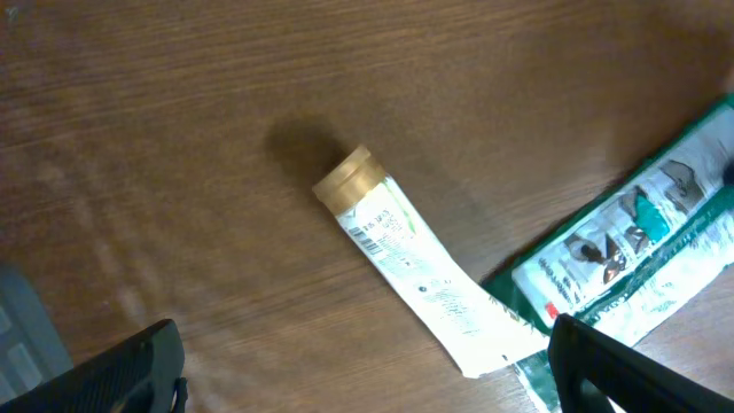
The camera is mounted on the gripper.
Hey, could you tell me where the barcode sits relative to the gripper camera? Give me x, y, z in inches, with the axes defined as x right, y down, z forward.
(0.1, 1.0, 10.0)

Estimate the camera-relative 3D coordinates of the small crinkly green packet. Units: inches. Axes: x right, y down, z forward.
(9.0, 1.8, 12.7)

